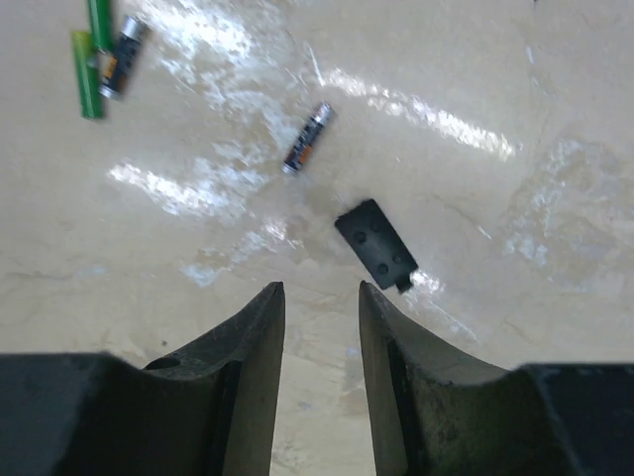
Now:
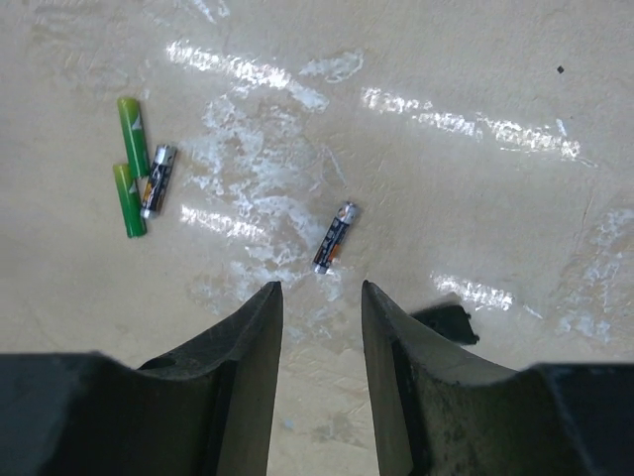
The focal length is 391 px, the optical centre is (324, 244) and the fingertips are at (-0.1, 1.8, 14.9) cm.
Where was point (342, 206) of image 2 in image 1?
[318, 106]
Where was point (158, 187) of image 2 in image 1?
[122, 65]
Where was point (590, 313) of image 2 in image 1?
[533, 237]
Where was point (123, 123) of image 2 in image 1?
out of view
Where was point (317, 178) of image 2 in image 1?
[295, 77]
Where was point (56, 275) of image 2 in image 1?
out of view
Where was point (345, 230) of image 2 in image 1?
[319, 131]
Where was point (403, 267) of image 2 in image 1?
[370, 178]
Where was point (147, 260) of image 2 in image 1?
[103, 146]
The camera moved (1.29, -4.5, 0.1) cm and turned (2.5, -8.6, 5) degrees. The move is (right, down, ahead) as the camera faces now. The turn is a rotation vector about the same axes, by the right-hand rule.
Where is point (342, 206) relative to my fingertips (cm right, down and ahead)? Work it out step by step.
Same point in image 1: (318, 106)
Lens distortion: small
Corrected for the turn = (318, 106) rotated by (-2.5, 8.6, -5) degrees = (365, 123)
Disparity in y = 123 - 206 = -83 px
Pixels from centre = 123 - 244 = -121 px
Depth = (focal length * move down - pixels from centre * move ahead) / disparity = (391 * (-4.5) - (-121) * 0.1) / (-83) = (-1759.5 - (-12.1)) / (-83) = -1747.4 / (-83) = 21.1 cm
Right of the camera = (x - centre x) * depth / focal length = (342 - 324) * 21.1 / 391 = 1.0 cm
Down from the camera = (y - centre y) * depth / focal length = (206 - 244) * 21.1 / 391 = -2.1 cm
From the fingertips = (right, down, depth) - fingertips = (1.0, -2.1, 21.1) - (-0.1, 1.8, 14.9) = (1.1, -3.9, 6.2) cm
Would closing now pinch that exact spot? no
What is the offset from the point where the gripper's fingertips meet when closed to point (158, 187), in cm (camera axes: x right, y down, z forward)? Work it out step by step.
Same point in image 1: (122, 65)
Lens distortion: small
Corrected for the turn = (122, 65) rotated by (-2.5, 8.6, -5) degrees = (182, 110)
Disparity in y = 110 - 187 = -77 px
Pixels from centre = 110 - 244 = -134 px
Depth = (focal length * move down - pixels from centre * move ahead) / disparity = (391 * (-4.5) - (-134) * 0.1) / (-77) = (-1759.5 - (-13.4)) / (-77) = -1746.1 / (-77) = 22.7 cm
Right of the camera: about -9.8 cm
Down from the camera: about -3.3 cm
From the fingertips = (right, down, depth) - fingertips = (-9.8, -3.3, 22.7) - (-0.1, 1.8, 14.9) = (-9.7, -5.1, 7.8) cm
Would closing now pinch that exact spot? no
